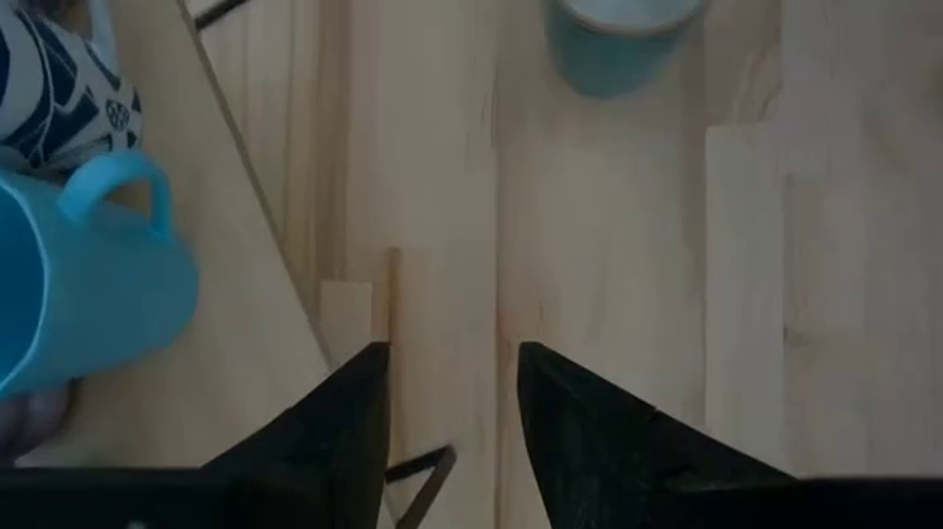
Wrist-cam up/down from the gripper axis toward the handle at (120, 167): Up
measured fingertip distance to the mug at (50, 328): 6.1 inches
lateral gap from the fingertips to the handle at (120, 167): Left: 4.6 inches
